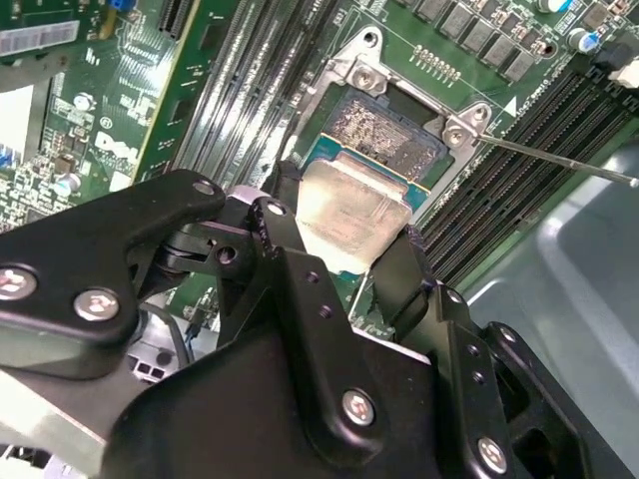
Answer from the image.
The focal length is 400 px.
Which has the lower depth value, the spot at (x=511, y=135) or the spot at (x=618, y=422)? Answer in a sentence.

Looking at the spot at (x=511, y=135) and the spot at (x=618, y=422), what sits nearer the lens is the spot at (x=618, y=422).

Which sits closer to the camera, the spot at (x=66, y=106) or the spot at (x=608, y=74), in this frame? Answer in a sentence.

Measured from the camera, the closer of the spot at (x=66, y=106) and the spot at (x=608, y=74) is the spot at (x=608, y=74).

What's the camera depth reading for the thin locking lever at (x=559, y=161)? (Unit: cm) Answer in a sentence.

The thin locking lever at (x=559, y=161) appears at a camera distance of 12.5 centimeters.

